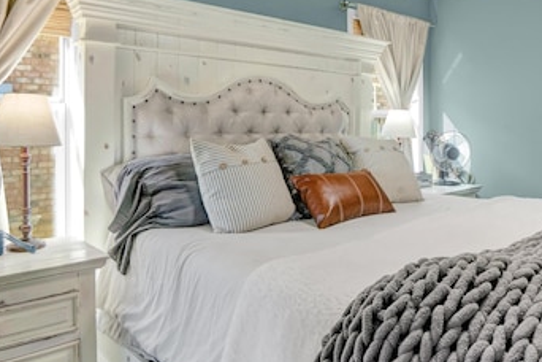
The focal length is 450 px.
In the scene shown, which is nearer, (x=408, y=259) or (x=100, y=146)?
(x=408, y=259)

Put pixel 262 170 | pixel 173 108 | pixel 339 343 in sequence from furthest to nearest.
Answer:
pixel 173 108
pixel 262 170
pixel 339 343

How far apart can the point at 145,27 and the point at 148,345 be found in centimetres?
147

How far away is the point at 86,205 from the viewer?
2.20 m

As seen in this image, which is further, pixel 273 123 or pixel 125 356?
pixel 273 123

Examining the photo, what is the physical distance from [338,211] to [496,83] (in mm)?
2450

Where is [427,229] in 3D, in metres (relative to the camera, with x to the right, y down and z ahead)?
(0.60, 0.18, 1.72)

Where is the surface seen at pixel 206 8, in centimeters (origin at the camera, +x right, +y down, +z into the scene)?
(-34, -93, 239)

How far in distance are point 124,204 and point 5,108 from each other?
22.4 inches

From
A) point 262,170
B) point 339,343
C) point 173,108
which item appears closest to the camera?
point 339,343

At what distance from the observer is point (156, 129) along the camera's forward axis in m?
2.28

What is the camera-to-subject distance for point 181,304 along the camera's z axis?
156 cm

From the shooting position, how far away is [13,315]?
1.60m

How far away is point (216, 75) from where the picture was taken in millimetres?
2512

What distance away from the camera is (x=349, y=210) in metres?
1.98

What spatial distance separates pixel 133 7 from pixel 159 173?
2.81 feet

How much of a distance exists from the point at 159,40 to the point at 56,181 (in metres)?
0.86

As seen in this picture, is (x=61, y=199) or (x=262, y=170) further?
(x=61, y=199)

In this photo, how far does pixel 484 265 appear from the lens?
3.12 feet

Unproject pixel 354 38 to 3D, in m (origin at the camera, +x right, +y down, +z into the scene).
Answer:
(0.59, -1.00, 3.05)

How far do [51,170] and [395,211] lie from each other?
1683mm

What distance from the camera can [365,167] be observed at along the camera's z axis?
95.0 inches

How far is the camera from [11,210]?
2232 millimetres
